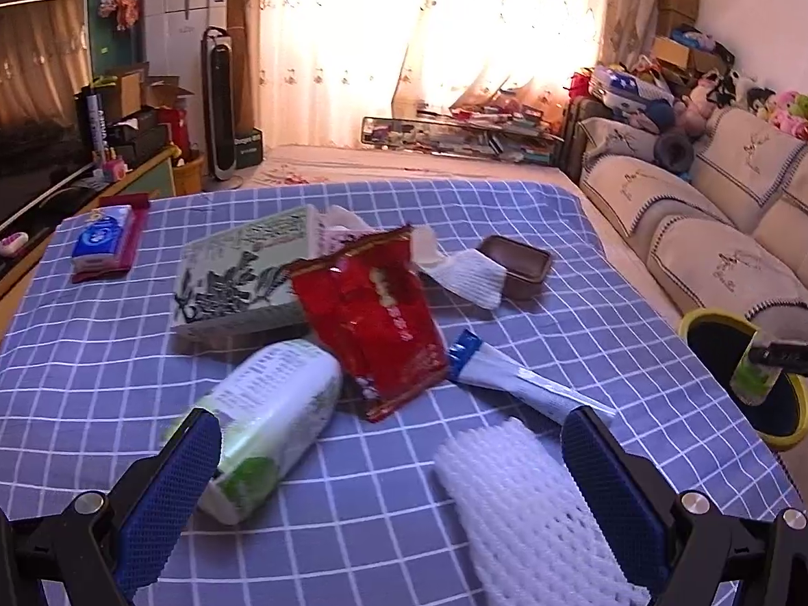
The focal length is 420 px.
Which side is the printed carton located at (239, 272) on compared to the red snack bag located at (369, 319) in the image, right or left?
=> Left
Down or up in the picture: which way must the red snack bag located at (369, 319) go to end up at the white-and-green bottle?
=> Down
With the red snack bag located at (369, 319) as the reference, is the blue-and-white wrapper to its left or right in the image?
=> Right
Which horizontal direction does the white-and-green bottle take toward the blue-and-white wrapper in this image, right or left?
=> Right
vertically in the picture, does the blue-and-white wrapper go down or up to reach the printed carton located at (239, 272)?
=> Up
